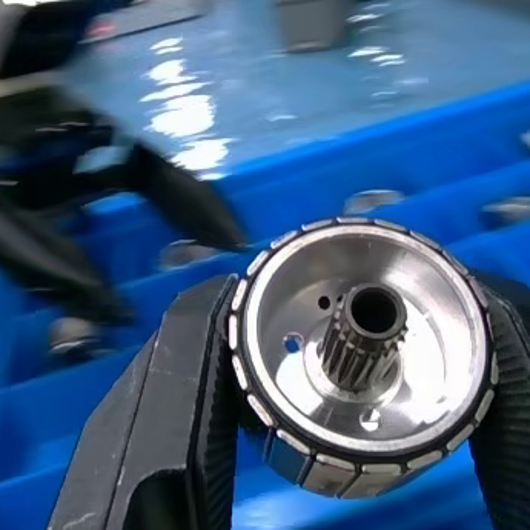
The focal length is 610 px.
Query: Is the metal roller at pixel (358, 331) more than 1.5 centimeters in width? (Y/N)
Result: Y
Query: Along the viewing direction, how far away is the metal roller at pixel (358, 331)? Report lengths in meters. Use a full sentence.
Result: In this image, the depth of the metal roller at pixel (358, 331) is roughly 0.071 meters.
